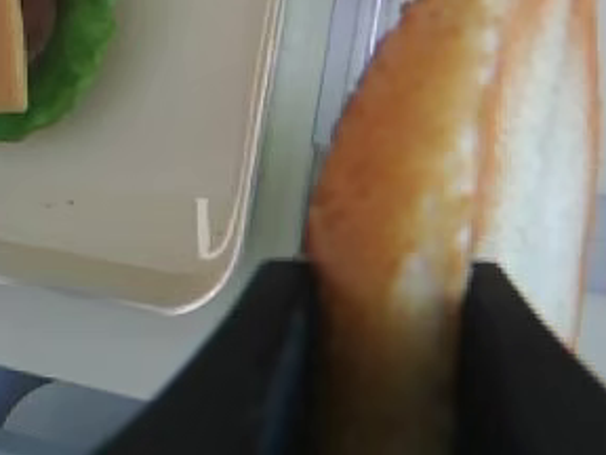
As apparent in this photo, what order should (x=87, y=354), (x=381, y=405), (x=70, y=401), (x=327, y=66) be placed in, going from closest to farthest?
(x=381, y=405), (x=327, y=66), (x=87, y=354), (x=70, y=401)

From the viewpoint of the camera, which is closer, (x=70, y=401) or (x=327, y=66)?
(x=327, y=66)

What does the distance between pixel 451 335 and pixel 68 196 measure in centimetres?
31.3

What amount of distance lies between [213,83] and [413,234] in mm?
282

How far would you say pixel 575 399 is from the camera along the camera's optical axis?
87mm

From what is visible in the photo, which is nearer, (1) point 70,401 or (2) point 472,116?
(2) point 472,116

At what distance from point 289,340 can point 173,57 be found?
302mm

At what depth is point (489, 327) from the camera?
0.100m

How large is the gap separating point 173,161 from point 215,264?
4.2 centimetres

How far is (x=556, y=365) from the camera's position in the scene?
9.3 cm

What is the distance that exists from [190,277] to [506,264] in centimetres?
26.5

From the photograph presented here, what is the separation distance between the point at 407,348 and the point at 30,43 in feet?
0.915

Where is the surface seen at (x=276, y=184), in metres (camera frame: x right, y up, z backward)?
(-0.010, 0.016, -0.380)

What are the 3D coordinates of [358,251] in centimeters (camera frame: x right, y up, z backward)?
(0.6, -0.3, -11.4)

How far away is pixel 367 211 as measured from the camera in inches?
4.51

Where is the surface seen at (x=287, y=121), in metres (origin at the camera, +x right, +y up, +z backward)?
(-0.006, 0.039, -0.377)

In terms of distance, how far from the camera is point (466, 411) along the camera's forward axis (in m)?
0.102

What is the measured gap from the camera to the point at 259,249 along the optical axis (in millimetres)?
382

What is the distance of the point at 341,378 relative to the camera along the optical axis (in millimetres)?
113

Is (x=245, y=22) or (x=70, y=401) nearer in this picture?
(x=245, y=22)

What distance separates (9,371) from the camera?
0.444m

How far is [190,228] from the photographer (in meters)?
0.389

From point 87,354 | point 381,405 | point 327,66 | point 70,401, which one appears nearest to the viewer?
point 381,405
